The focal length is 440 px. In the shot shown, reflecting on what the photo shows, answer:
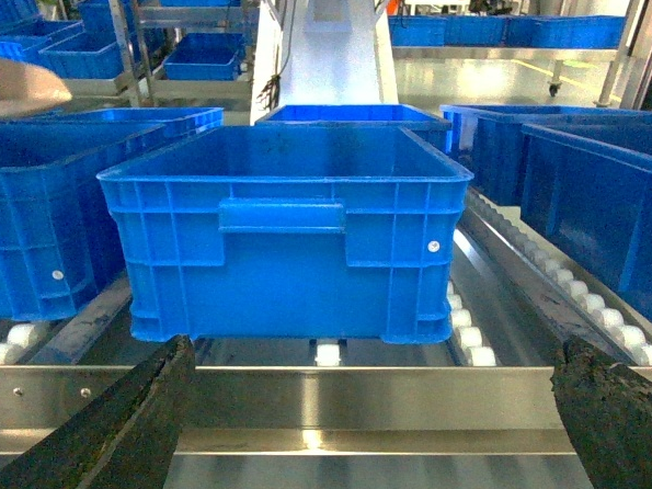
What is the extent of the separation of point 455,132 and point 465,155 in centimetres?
8.0

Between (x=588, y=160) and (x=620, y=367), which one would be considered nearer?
(x=620, y=367)

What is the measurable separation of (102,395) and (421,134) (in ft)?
2.50

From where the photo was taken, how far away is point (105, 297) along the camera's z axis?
481mm

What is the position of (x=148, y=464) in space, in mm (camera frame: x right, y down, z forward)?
(-33, 41, 80)

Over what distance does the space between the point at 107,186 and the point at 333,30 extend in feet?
3.90

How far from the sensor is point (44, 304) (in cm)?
45.2

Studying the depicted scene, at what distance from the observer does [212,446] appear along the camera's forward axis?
0.38m

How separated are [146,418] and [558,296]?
0.51 meters

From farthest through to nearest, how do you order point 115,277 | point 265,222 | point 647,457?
point 115,277, point 265,222, point 647,457

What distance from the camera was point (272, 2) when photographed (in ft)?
4.36

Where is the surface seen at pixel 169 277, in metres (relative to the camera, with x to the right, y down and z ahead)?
(-0.143, 0.030, 0.400)

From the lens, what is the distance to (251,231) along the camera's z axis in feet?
1.19

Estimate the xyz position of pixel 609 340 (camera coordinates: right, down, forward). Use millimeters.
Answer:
(295, 100, 449)

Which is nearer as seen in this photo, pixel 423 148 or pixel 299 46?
pixel 423 148

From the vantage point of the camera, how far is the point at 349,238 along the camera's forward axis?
0.38m

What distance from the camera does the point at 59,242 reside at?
43.5cm

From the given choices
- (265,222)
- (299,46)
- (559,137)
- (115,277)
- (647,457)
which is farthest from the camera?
(299,46)

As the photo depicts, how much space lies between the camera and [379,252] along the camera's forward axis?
0.39 metres

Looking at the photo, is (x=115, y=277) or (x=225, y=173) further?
(x=225, y=173)

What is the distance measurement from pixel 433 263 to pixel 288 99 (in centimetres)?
117.4

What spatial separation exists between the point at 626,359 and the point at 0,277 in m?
0.62

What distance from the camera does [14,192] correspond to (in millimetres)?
416
